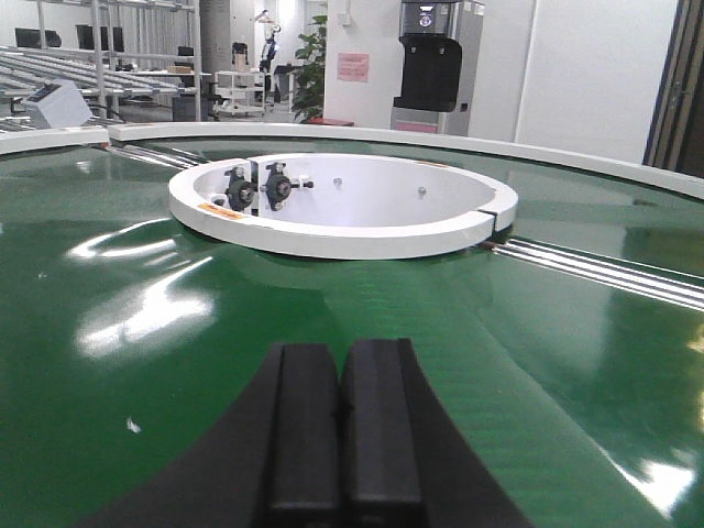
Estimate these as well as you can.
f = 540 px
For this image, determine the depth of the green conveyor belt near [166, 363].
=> 44.0 cm
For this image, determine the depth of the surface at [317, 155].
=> 120.9 cm
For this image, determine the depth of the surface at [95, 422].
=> 36.6 cm
